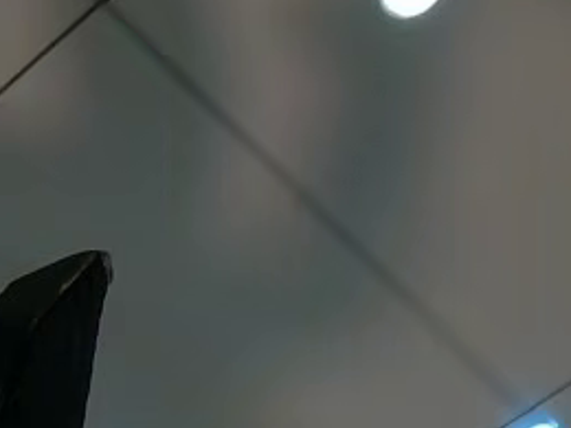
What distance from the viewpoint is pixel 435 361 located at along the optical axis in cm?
78.2

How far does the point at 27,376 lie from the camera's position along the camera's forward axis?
8.3cm

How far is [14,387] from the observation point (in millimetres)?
81

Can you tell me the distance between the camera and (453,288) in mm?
741

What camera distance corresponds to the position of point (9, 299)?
93mm

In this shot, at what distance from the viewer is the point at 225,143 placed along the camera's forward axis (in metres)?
0.637

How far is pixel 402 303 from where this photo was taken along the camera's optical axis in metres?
0.745

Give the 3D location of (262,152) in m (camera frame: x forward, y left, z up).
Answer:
(0.644, 0.016, 0.045)

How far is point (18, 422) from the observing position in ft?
0.267

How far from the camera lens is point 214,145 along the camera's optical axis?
2.093 ft
